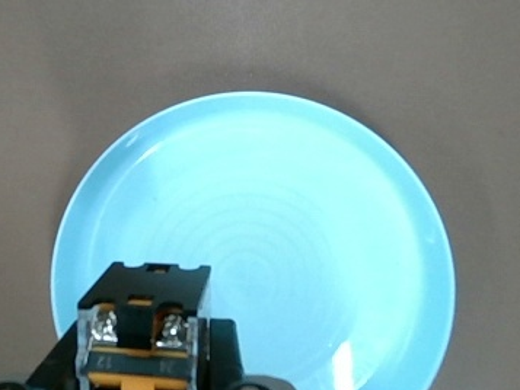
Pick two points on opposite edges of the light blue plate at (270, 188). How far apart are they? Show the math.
Physical size ~ 17.9 cm
Opposite edges: (81, 184), (453, 302)
Size in pixels = sqrt((453 - 81)**2 + (302 - 184)**2) = 390 px
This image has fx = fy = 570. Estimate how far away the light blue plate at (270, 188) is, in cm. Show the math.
Depth = focal length * physical size / size in pixels = 570 * 17.9 / 390 = 26.2 cm
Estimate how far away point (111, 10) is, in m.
0.275
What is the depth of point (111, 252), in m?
0.279
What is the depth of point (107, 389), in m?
0.137
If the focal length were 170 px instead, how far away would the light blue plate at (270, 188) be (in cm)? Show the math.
Depth = focal length * physical size / size in pixels = 170 * 17.9 / 390 = 7.8 cm
